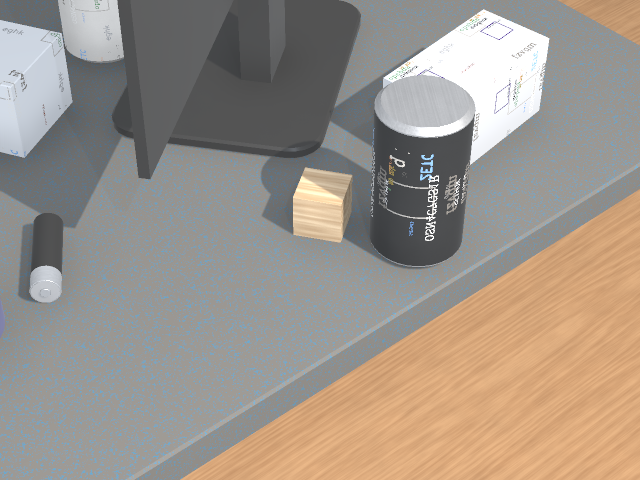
Q1. From the camera's point of view, is the can located at (420, 169) more than 150 cm away? Answer yes or no.
A1. No.

Q2. If you measured straight from the cube located at (322, 204) to the can located at (420, 169) with a ruler, what would you get, in centimeters? A rough figure will do. Leave out the unit.
A2. 9

Q3. How far into the scene is pixel (316, 94), counting from the camera, in centimeters? A rough figure will do. Leave out the unit.
A3. 103

Q4. what is distance of the battery located at (46, 258) to the camera
Report lengths in centimeters. A rough figure will do. Leave out the unit.
A4. 88

Q5. What's the camera's distance to the cube located at (322, 204), in centimeters? A rough figure will do. Leave out the unit.
A5. 90

Q6. Which one is deeper in the image, pixel (169, 340) or pixel (211, 110)?
A6. pixel (211, 110)

Q7. Determine whether pixel (348, 206) is positioned at a distance of less than 200 cm from the camera. Answer yes or no.
A7. Yes.

